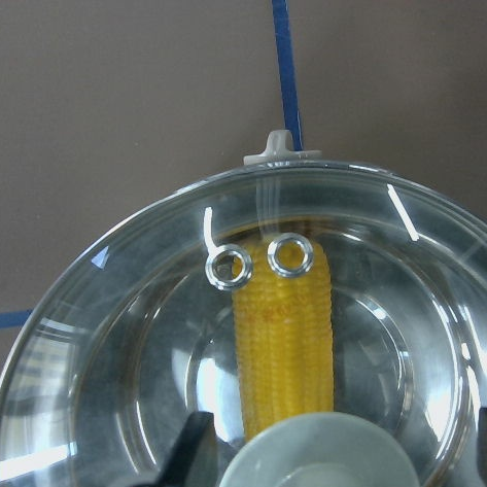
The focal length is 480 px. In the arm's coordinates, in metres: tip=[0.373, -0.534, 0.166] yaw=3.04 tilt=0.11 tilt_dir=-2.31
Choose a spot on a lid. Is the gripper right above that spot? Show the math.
Lid: at (451, 328)
Going straight down, the gripper lands at: (344, 422)
Gap right in the image ≈ 0.072 m
Gap up in the image ≈ 0.012 m
Image right, in the arm's axes = (cos(yaw), sin(yaw)) = (cos(3.04), sin(3.04)) = (-0.995, 0.101)
Image up, in the arm's axes = (-sin(yaw), cos(yaw)) = (-0.101, -0.995)
Move = gap right · image right + gap up · image up = 0.072 · (-0.995, 0.101) + 0.012 · (-0.101, -0.995) = (-0.073, -0.005) m
Goal = tip + move = (0.373, -0.534) + (-0.073, -0.005) = (0.300, -0.539) m
Length of the move = √((-0.073)² + (-0.005)²) = 0.073 m
Lined up (within 0.02 m)? 0.073 ≥ 0.02, so no
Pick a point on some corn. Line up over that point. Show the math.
Corn: at (283, 337)
Going straight down, the gripper lands at: (344, 422)
Gap right in the image ≈ -0.020 m
Gap up in the image ≈ 0.014 m
Image right, in the arm's axes = (cos(yaw), sin(yaw)) = (cos(3.04), sin(3.04)) = (-0.995, 0.101)
Image up, in the arm's axes = (-sin(yaw), cos(yaw)) = (-0.101, -0.995)
Move = gap right · image right + gap up · image up = -0.020 · (-0.995, 0.101) + 0.014 · (-0.101, -0.995) = (0.018, -0.016) m
Goal = tip + move = (0.373, -0.534) + (0.018, -0.016) = (0.391, -0.550) m
Length of the move = √(0.018² + (-0.016)²) = 0.024 m
Lined up before moving (within 0.02 m)? 0.024 ≥ 0.02, so no
